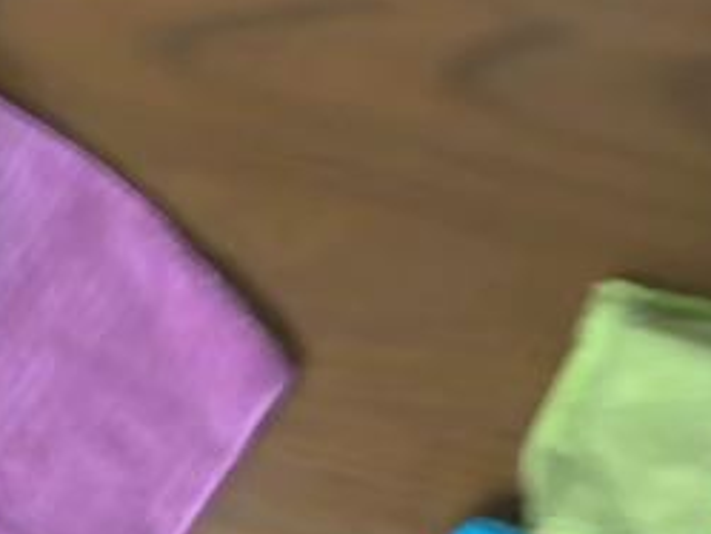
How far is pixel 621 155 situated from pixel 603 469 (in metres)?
0.135

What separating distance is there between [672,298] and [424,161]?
11.5cm

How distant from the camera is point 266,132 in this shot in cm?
41.5

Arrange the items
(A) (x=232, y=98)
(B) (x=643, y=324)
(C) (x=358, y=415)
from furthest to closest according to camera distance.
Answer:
(A) (x=232, y=98) → (C) (x=358, y=415) → (B) (x=643, y=324)

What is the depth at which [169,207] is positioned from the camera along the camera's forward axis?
40.9 cm

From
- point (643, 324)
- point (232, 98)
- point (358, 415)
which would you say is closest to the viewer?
point (643, 324)

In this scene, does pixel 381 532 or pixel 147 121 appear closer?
pixel 381 532

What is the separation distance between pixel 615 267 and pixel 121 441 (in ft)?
0.722

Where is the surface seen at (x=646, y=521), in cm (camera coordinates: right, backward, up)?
(10.4, -35.0, -9.3)

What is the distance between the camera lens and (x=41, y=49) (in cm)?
42.4

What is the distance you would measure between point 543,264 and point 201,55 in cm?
17.8

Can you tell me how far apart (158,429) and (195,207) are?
9.9 cm

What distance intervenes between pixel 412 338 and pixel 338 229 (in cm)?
5.7

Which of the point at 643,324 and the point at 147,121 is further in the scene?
the point at 147,121

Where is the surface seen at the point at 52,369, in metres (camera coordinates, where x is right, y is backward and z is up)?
(-0.133, -0.393, -0.045)

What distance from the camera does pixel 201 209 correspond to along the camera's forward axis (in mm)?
409

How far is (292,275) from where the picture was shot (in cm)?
40.2

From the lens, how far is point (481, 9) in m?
0.426

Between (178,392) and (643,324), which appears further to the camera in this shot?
(178,392)

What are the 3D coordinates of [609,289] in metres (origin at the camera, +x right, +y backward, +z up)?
(0.099, -0.385, -0.009)

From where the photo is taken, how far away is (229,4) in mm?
428

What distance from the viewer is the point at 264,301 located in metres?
0.401

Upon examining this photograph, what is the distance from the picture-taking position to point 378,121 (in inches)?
16.38
